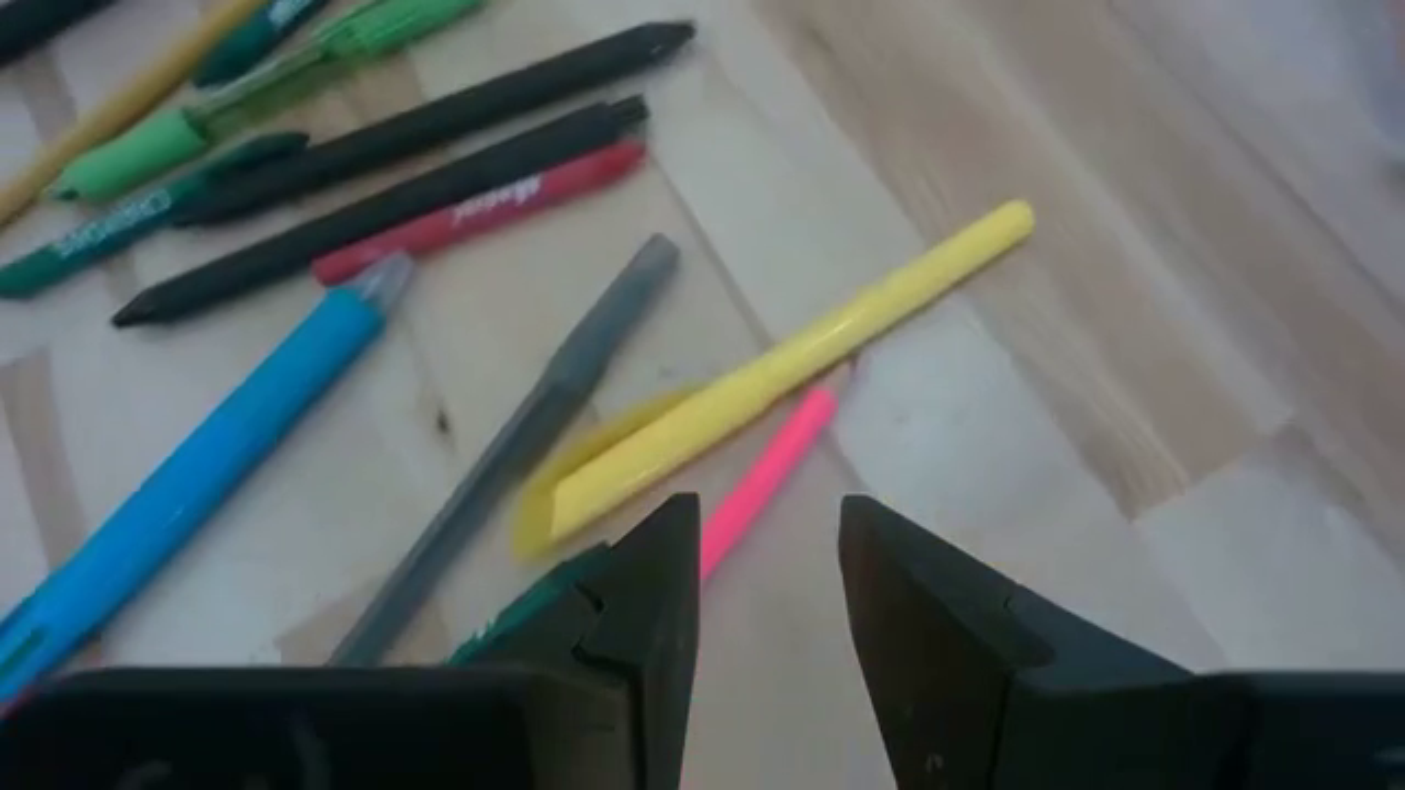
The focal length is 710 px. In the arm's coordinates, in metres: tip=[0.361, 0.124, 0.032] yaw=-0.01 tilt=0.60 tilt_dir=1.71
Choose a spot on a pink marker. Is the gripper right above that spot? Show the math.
Pink marker: at (802, 429)
Going straight down, the gripper lands at: (777, 531)
Offset right in the picture: about 0.007 m
Offset up in the picture: about 0.022 m
Picture right, in the arm's axes = (cos(yaw), sin(yaw)) = (cos(-0.01), sin(-0.01)) = (1.000, -0.010)
Picture up, in the arm's axes = (-sin(yaw), cos(yaw)) = (0.010, 1.000)
Move = offset right * picture right + offset up * picture up = 0.007 * (1.000, -0.010) + 0.022 * (0.010, 1.000) = (0.007, 0.022) m
Target = tip + move = (0.361, 0.124) + (0.007, 0.022) = (0.368, 0.146) m
Distance to move = sqrt(0.007^2 + 0.022^2) = 0.023 m
Lined up (within 0.02 m)? 0.023 >= 0.02, so no
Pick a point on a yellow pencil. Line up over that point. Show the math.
Yellow pencil: at (729, 404)
Going straight down, the gripper lands at: (777, 531)
Offset right in the picture: about -0.009 m
Offset up in the picture: about 0.027 m
Picture right, in the arm's axes = (cos(yaw), sin(yaw)) = (cos(-0.01), sin(-0.01)) = (1.000, -0.010)
Picture up, in the arm's axes = (-sin(yaw), cos(yaw)) = (0.010, 1.000)
Move = offset right * picture right + offset up * picture up = -0.009 * (1.000, -0.010) + 0.027 * (0.010, 1.000) = (-0.009, 0.027) m
Target = tip + move = (0.361, 0.124) + (-0.009, 0.027) = (0.352, 0.151) m
Distance to move = sqrt((-0.009)^2 + 0.027^2) = 0.028 m
Lined up before the move (within 0.02 m)? 0.028 >= 0.02, so no
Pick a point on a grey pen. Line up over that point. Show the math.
Grey pen: at (574, 374)
Going straight down, the gripper lands at: (777, 531)
Offset right in the picture: about -0.045 m
Offset up in the picture: about 0.035 m
Picture right, in the arm's axes = (cos(yaw), sin(yaw)) = (cos(-0.01), sin(-0.01)) = (1.000, -0.010)
Picture up, in the arm's axes = (-sin(yaw), cos(yaw)) = (0.010, 1.000)
Move = offset right * picture right + offset up * picture up = -0.045 * (1.000, -0.010) + 0.035 * (0.010, 1.000) = (-0.045, 0.035) m
Target = tip + move = (0.361, 0.124) + (-0.045, 0.035) = (0.316, 0.159) m
Distance to move = sqrt((-0.045)^2 + 0.035^2) = 0.057 m
Lined up before the move (within 0.02 m)? 0.057 >= 0.02, so no
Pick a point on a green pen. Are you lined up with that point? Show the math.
Green pen: at (119, 229)
Going straight down, the gripper lands at: (777, 531)
Offset right in the picture: about -0.170 m
Offset up in the picture: about 0.077 m
Picture right, in the arm's axes = (cos(yaw), sin(yaw)) = (cos(-0.01), sin(-0.01)) = (1.000, -0.010)
Picture up, in the arm's axes = (-sin(yaw), cos(yaw)) = (0.010, 1.000)
Move = offset right * picture right + offset up * picture up = -0.170 * (1.000, -0.010) + 0.077 * (0.010, 1.000) = (-0.169, 0.079) m
Target = tip + move = (0.361, 0.124) + (-0.169, 0.079) = (0.192, 0.203) m
Distance to move = sqrt((-0.169)^2 + 0.079^2) = 0.187 m
Lined up (within 0.02 m)? 0.187 >= 0.02, so no
